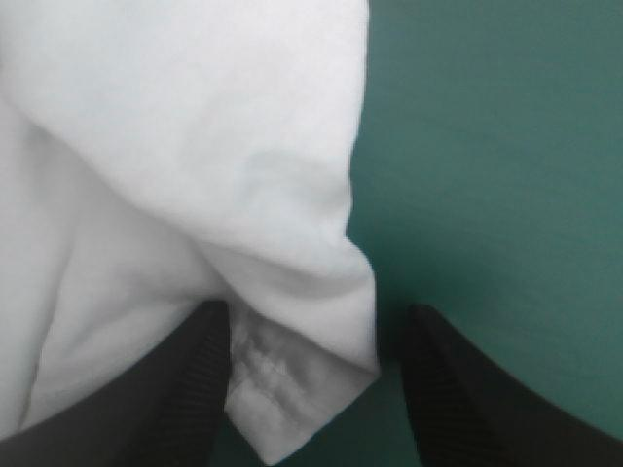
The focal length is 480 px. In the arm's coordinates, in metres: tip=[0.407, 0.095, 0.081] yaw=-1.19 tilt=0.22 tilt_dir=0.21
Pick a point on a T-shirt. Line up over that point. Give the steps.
T-shirt: pixel (293, 390)
Where the gripper would land: (316, 337)
Gap right in the image ≈ -0.006 m
Gap up in the image ≈ -0.014 m
Image right, in the arm's axes = (cos(yaw), sin(yaw)) = (cos(-1.19), sin(-1.19)) = (0.372, -0.928)
Image up, in the arm's axes = (-sin(yaw), cos(yaw)) = (0.928, 0.372)
Move = gap right * image right + gap up * image up = -0.006 * (0.372, -0.928) + (-0.014) * (0.928, 0.372) = (-0.015, 0.000) m
Goal = tip + move = (0.407, 0.095) + (-0.015, 0.000) = (0.392, 0.095) m
Distance to move = sqrt((-0.015)^2 + 0.000^2) = 0.015 m
Lined up before the move (within 0.02 m)? 0.015 < 0.02, so yes
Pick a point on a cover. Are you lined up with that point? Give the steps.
Cover: pixel (234, 126)
Where the gripper would land: (316, 337)
Gap right in the image ≈ -0.020 m
Gap up in the image ≈ 0.052 m
Image right, in the arm's axes = (cos(yaw), sin(yaw)) = (cos(-1.19), sin(-1.19)) = (0.372, -0.928)
Image up, in the arm's axes = (-sin(yaw), cos(yaw)) = (0.928, 0.372)
Move = gap right * image right + gap up * image up = -0.020 * (0.372, -0.928) + 0.052 * (0.928, 0.372) = (0.041, 0.038) m
Goal = tip + move = (0.407, 0.095) + (0.041, 0.038) = (0.448, 0.133) m
Distance to move = sqrt(0.041^2 + 0.038^2) = 0.056 m
Lined up (within 0.02 m)? 0.056 >= 0.02, so no
